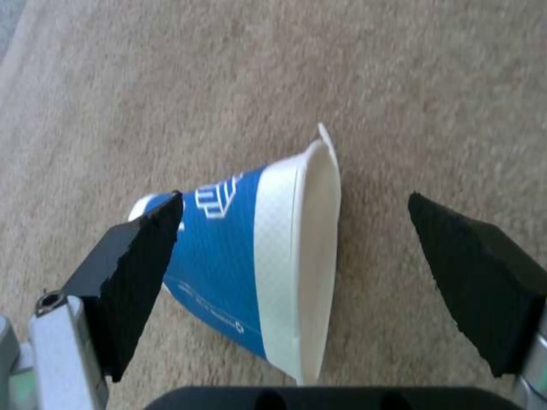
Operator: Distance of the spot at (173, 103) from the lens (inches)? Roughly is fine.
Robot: 10
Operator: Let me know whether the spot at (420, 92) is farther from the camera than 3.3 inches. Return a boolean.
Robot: true
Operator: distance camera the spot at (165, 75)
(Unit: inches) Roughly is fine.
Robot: 10
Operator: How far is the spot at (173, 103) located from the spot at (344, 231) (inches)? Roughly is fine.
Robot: 7
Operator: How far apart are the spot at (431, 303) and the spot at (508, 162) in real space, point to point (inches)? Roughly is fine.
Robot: 2
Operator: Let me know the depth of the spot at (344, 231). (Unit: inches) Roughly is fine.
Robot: 6
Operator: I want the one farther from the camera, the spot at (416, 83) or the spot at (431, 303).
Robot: spot at (416, 83)
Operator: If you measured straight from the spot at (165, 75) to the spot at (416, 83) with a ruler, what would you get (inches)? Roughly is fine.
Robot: 9
